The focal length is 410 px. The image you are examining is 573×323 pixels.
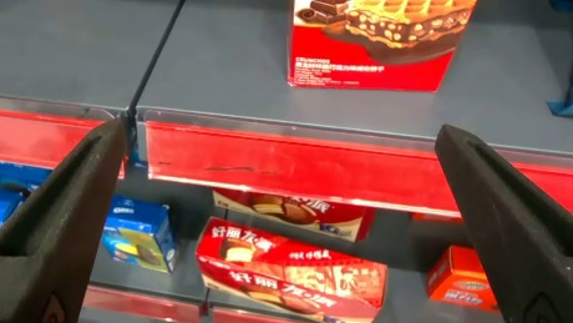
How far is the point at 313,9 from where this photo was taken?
226 millimetres

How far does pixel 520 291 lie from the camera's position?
0.289ft

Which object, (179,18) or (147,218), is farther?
(147,218)

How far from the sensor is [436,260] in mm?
630

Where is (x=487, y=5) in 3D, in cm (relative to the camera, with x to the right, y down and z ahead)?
(16.0, -12.5, 33.2)

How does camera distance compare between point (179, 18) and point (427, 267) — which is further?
point (427, 267)

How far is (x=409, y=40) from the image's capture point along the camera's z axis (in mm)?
241

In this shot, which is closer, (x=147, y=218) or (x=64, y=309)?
(x=64, y=309)

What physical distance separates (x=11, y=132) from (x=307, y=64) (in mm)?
211

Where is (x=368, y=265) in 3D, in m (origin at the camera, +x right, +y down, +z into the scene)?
(0.097, 0.125, 0.504)

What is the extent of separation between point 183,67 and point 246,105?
0.059m

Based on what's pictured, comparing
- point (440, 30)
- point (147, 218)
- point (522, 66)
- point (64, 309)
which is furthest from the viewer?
point (147, 218)

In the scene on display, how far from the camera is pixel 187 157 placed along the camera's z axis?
26.4 cm

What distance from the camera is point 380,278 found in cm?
49.9

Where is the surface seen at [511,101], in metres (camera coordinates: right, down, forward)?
(0.144, -0.039, 0.271)

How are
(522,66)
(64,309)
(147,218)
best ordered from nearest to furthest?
(64,309) < (522,66) < (147,218)

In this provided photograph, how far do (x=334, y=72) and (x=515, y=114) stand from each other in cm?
11.6

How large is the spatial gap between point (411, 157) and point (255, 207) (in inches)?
16.08

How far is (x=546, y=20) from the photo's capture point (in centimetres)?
32.1

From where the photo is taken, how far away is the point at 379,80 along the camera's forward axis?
266 mm

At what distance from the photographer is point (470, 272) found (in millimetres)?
525

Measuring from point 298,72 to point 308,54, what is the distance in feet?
0.053

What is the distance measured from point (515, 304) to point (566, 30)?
0.997ft
